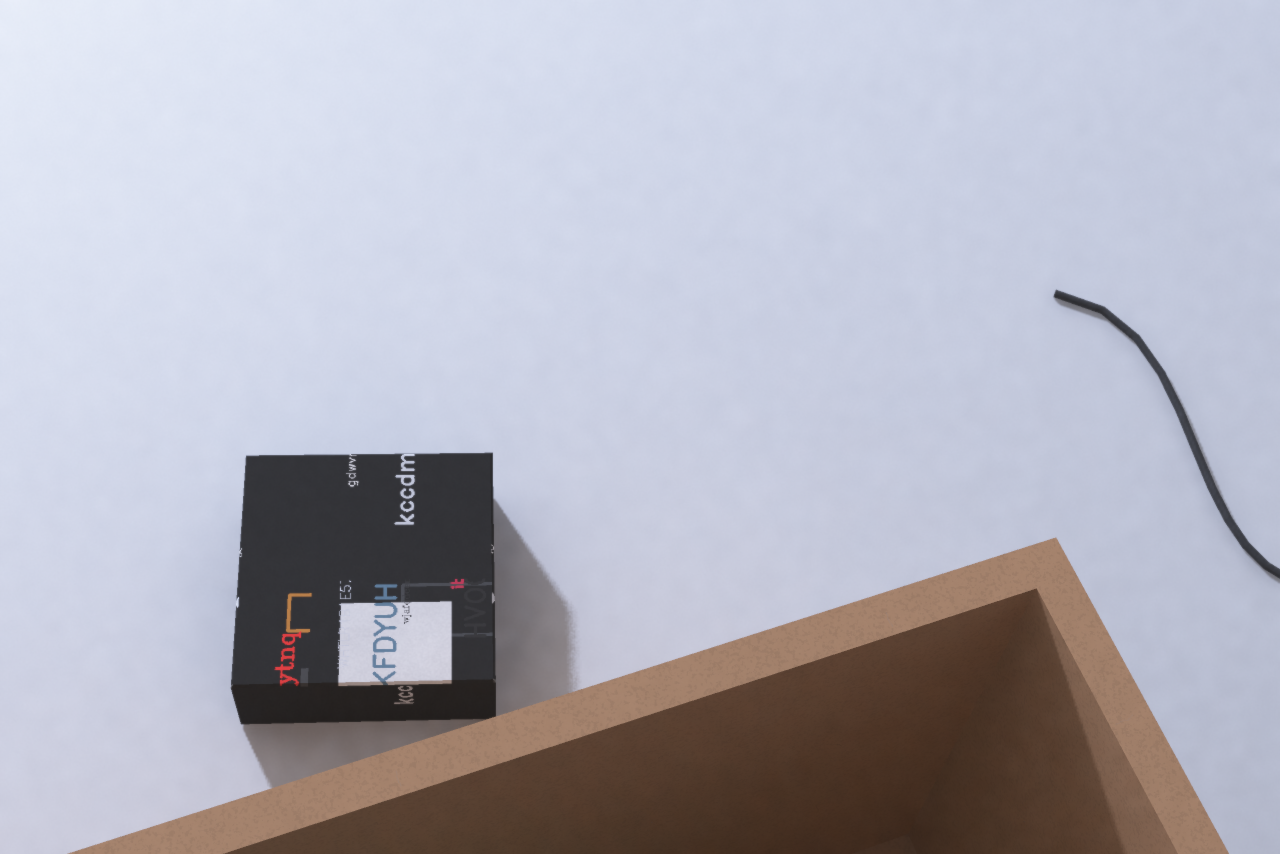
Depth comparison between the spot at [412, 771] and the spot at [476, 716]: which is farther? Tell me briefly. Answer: It's the spot at [476, 716].
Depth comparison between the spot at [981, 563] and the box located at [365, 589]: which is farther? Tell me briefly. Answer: It's the box located at [365, 589].
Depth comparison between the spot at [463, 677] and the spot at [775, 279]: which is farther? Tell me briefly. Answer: It's the spot at [775, 279].
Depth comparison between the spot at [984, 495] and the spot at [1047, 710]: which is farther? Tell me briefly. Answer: It's the spot at [984, 495].
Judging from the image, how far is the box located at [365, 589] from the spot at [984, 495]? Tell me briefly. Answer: Around 8.5 inches, point to point.
